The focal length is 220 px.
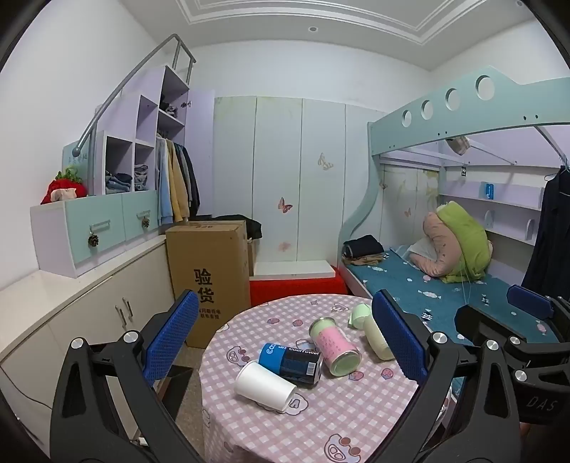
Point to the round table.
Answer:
[321,420]

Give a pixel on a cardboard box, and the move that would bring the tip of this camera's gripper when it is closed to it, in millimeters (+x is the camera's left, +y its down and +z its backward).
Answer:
(210, 271), offset (419, 201, -1036)

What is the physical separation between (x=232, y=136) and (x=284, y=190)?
2.132 ft

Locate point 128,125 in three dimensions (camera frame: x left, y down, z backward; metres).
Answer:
(0.866, -0.573, -0.870)

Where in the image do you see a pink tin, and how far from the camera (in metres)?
[335,347], 0.361 metres

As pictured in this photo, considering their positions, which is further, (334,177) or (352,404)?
(334,177)

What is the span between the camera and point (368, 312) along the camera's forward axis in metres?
0.490

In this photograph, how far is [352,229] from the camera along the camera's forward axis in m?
1.909

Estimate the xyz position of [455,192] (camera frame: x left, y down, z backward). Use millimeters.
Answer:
(-1701, -372, -1684)

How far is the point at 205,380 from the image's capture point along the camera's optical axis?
33.1 cm

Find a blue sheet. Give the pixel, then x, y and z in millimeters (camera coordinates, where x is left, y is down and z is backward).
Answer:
(445, 296), at (-1024, 427, -1072)

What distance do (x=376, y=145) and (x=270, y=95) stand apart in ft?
3.349

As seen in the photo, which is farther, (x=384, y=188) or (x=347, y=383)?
(x=384, y=188)

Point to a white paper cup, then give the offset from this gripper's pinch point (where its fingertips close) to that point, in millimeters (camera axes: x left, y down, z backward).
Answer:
(265, 385), offset (31, 214, -151)

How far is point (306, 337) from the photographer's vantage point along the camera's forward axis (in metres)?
0.486

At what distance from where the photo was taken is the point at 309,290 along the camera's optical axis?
5.230 feet

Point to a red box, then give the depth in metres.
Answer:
(296, 289), 1.578 metres

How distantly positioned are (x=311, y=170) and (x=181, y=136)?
45.60 inches

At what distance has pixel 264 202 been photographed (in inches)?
72.28

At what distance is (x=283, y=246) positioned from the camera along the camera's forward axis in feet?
6.304

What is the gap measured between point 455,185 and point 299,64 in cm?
192.8

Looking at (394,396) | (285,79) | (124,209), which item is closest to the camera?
(394,396)

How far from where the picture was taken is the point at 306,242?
193.2 centimetres
